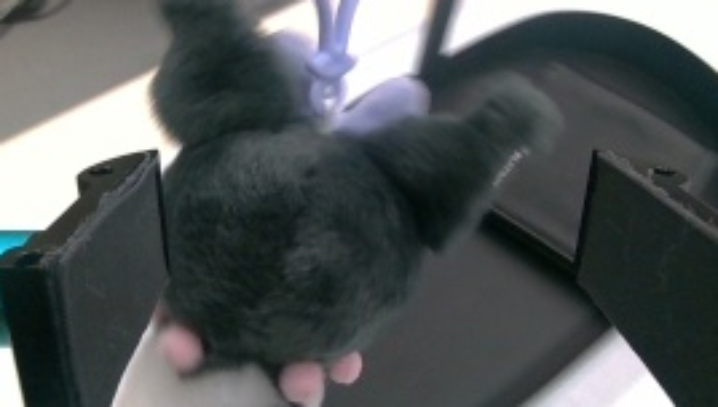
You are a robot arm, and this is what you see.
Query: Depth to the spot at pixel (x=464, y=22), please. (in millimeters) Number only.
Result: 393
Query: The spot at pixel (x=403, y=52) is how far from the camera in millimeters? Number only.
Result: 380
Query: How far does the spot at pixel (x=673, y=12) lie from the point of view of this shot in millimeters? Number only.
Result: 422
Query: From where this photo was taken, how far away is the spot at pixel (x=700, y=156) in millimeters? Number only.
Result: 314
Query: Give me the range from the camera to the spot at pixel (x=486, y=14). (in millimeters) Number only.
Result: 399
